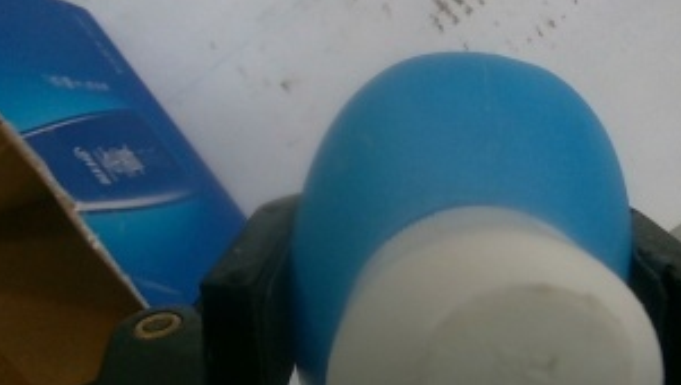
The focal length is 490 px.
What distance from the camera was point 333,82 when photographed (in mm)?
358

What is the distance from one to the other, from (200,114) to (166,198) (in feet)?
0.32

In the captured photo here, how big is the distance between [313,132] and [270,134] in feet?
0.10

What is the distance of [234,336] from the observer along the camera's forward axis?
75 mm

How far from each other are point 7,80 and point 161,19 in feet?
0.49

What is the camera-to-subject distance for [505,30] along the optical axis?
0.34 meters

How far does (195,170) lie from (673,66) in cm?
35.1

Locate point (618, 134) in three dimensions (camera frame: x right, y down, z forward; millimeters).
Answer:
(207, -43, 346)

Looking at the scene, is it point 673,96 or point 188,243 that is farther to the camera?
point 673,96

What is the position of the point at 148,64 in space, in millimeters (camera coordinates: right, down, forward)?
(-136, -92, 368)

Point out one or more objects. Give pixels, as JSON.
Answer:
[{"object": "bottle", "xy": [458, 184]}, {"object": "white cap", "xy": [514, 340]}]

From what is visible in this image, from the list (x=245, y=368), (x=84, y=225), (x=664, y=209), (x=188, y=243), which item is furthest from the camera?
(x=664, y=209)

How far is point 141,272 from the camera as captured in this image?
23.3cm

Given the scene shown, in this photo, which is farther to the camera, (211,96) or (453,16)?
(211,96)

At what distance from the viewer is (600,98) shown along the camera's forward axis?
34.2 cm

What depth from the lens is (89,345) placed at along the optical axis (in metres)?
0.31

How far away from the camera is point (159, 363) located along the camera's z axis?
65mm

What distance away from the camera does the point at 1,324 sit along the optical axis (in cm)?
27.2
